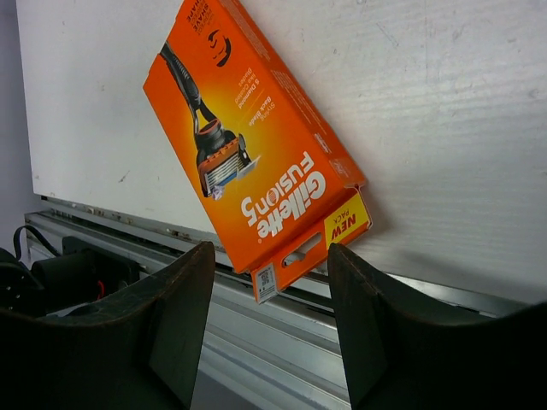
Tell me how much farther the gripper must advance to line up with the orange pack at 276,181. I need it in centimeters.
5.3

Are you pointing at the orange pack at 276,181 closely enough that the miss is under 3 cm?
yes

